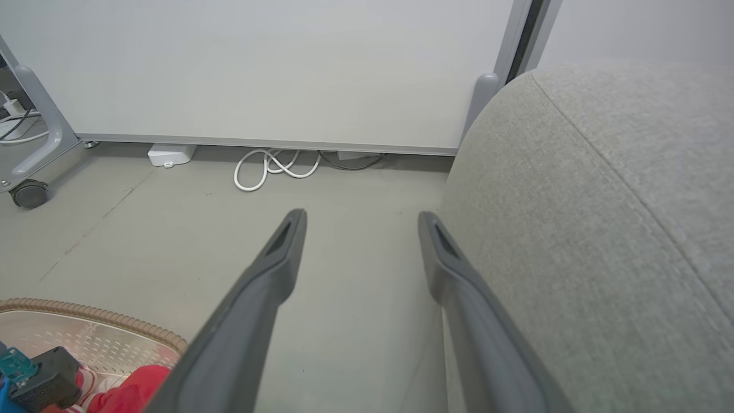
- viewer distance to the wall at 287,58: 503mm
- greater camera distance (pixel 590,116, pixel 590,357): pixel 590,116
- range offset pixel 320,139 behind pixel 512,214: 441mm
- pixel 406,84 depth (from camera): 522mm
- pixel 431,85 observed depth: 520mm
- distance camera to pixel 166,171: 669mm
